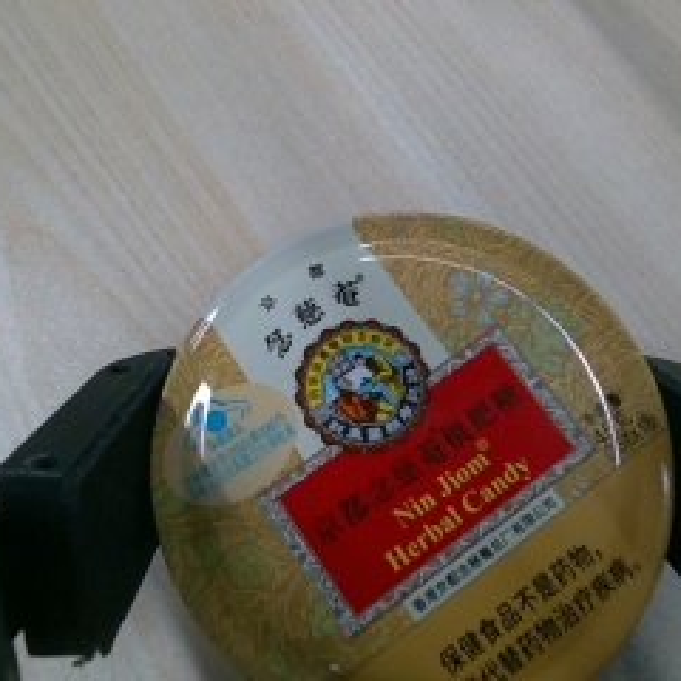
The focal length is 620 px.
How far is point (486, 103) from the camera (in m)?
0.121
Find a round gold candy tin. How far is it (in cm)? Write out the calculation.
Location: (415, 449)
Opposite edges: (154, 445), (668, 445)
Size in pixels = 668 - 154 = 514 px
Physical size ≈ 5.9 cm
Distance from the camera = focal length · physical size / size in pixels = 620 · 5.9 / 514 = 7.1 cm
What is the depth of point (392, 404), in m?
0.072
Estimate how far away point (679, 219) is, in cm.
11.4
